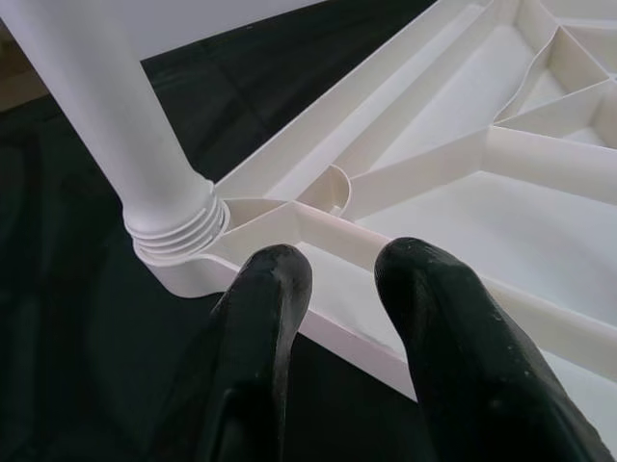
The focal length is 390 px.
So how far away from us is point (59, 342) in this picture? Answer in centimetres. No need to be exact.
about 20 cm
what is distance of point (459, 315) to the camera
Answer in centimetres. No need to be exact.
about 6 cm
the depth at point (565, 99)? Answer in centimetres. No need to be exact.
about 24 cm
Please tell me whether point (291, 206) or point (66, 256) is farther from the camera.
point (66, 256)
